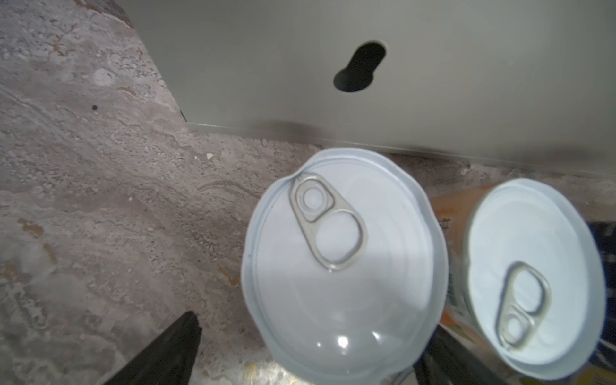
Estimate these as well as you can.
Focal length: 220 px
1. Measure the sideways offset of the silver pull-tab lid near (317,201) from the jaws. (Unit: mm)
right 6 mm
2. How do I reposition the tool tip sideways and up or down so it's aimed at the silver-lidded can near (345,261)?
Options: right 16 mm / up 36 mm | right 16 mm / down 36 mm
right 16 mm / up 36 mm
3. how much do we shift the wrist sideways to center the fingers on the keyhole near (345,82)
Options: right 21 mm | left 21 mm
right 21 mm
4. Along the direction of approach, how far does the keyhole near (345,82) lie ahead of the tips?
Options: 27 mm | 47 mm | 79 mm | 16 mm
47 mm
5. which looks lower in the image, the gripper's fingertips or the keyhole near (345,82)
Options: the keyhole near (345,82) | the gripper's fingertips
the gripper's fingertips
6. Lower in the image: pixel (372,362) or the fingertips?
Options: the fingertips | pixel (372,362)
pixel (372,362)
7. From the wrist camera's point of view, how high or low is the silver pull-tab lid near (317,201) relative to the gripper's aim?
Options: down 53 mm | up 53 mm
up 53 mm
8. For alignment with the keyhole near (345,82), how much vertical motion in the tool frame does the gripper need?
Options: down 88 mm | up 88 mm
up 88 mm
